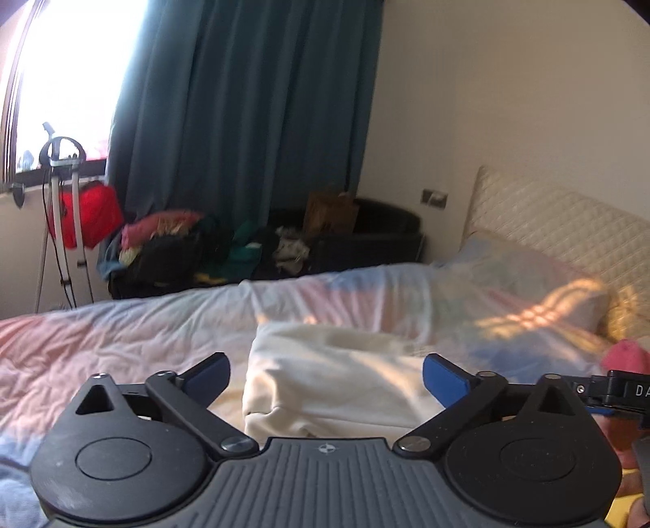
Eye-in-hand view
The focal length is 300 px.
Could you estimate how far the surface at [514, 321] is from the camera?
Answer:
29.4 in
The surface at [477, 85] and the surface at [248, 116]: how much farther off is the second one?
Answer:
10.5 in
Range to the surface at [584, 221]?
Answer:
35.7 in
